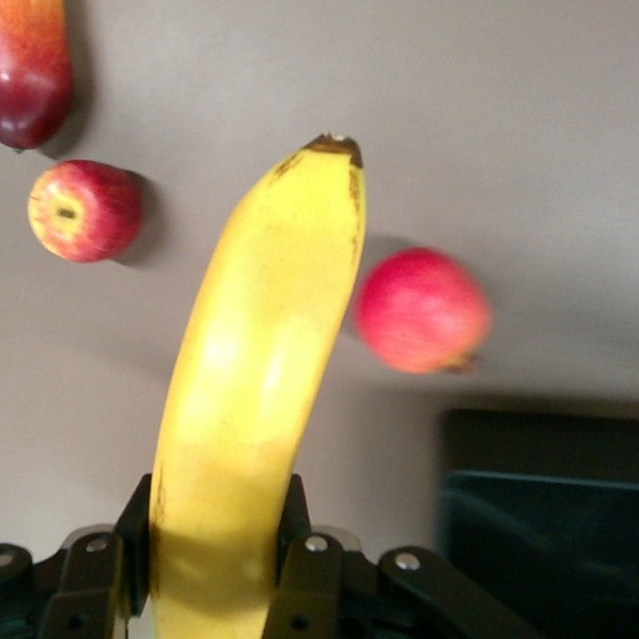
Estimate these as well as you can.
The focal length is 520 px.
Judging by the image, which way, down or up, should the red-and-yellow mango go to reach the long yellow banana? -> down
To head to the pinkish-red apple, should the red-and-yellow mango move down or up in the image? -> down
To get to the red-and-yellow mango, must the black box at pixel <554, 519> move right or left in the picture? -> left
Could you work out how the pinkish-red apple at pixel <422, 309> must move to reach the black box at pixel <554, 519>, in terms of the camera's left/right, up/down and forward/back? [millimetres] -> 125 mm right / 151 mm down / 83 mm forward
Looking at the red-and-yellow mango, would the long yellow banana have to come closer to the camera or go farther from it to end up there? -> farther
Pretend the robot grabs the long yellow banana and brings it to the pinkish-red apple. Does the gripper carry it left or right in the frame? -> right
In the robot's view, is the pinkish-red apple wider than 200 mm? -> nope
